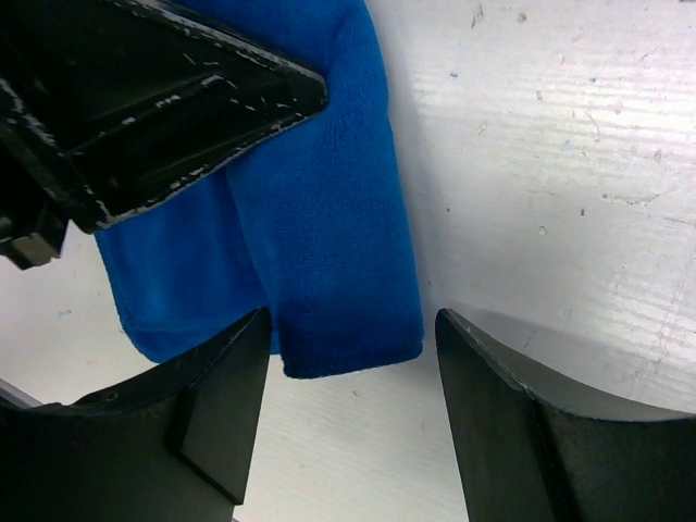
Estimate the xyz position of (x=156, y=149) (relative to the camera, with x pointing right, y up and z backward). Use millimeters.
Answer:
(-61, 36, -128)

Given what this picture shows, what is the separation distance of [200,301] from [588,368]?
0.547 feet

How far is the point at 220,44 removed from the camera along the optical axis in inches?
4.73

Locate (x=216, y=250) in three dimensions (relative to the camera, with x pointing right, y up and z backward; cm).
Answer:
(-6.3, 0.8, -19.2)

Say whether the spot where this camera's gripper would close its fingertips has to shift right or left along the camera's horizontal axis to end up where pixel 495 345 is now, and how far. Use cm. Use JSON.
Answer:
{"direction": "right", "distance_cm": 3.6}

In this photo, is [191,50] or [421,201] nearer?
[191,50]

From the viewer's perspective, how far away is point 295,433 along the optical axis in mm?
215

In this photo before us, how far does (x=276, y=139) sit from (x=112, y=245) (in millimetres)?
129

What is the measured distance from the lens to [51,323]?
0.29 metres

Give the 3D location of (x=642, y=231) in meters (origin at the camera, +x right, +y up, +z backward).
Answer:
(0.093, 0.012, -0.138)

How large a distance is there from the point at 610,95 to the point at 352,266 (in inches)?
3.93

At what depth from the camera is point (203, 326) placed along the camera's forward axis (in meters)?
0.21

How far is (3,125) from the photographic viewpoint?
9.9cm

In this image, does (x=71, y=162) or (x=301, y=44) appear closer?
(x=71, y=162)

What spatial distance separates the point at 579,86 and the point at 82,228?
16.0 centimetres

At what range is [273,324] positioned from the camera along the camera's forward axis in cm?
15.7

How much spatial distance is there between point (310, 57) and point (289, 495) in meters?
0.21

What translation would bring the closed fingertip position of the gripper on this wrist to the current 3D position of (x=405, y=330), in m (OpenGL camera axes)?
(0.018, -0.004, -0.001)

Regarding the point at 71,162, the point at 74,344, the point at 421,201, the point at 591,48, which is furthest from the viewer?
the point at 74,344

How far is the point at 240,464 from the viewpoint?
0.11 meters

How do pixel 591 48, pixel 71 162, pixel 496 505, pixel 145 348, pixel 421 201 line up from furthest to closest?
pixel 145 348 → pixel 421 201 → pixel 591 48 → pixel 71 162 → pixel 496 505

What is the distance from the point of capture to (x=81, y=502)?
0.175 ft

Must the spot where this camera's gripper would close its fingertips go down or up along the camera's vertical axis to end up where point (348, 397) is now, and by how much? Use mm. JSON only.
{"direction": "down", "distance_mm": 42}

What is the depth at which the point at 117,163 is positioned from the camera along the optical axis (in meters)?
0.12

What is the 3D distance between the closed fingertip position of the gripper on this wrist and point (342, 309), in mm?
5
